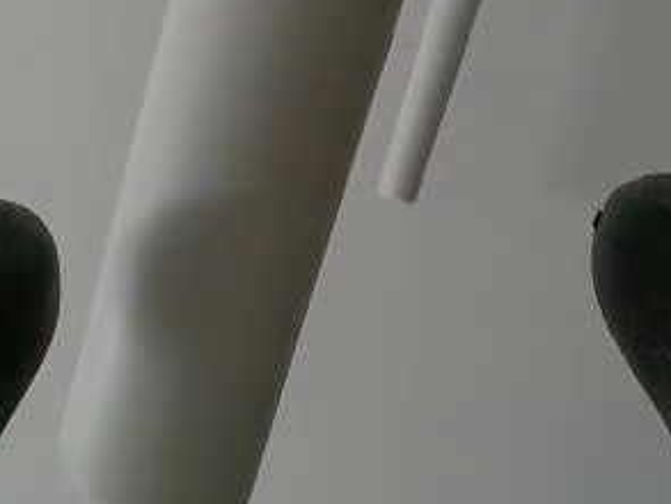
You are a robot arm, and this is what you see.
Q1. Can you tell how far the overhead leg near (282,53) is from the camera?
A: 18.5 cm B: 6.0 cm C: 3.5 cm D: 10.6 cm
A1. D

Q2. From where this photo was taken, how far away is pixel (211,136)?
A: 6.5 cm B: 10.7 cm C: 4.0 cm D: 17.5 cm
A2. B

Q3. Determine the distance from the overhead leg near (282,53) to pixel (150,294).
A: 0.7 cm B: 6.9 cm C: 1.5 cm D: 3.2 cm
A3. D

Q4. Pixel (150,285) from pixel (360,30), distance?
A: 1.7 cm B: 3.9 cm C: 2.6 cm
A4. B

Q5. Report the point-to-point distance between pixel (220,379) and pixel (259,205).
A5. 2.2 cm.

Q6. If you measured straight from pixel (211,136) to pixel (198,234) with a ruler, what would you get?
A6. 1.2 cm.

